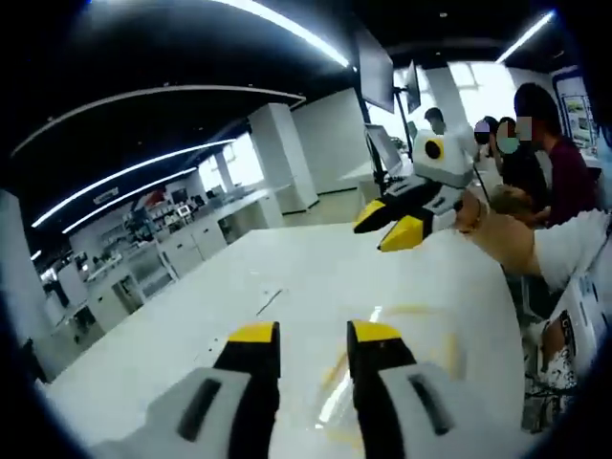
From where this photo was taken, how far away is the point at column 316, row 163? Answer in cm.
Close to 508 centimeters.
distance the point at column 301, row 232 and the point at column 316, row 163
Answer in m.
It comes to 4.43 meters.
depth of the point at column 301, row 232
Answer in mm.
I'd estimate 987 millimeters.
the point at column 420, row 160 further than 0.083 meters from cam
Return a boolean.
true
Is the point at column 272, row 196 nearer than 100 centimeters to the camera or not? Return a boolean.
false
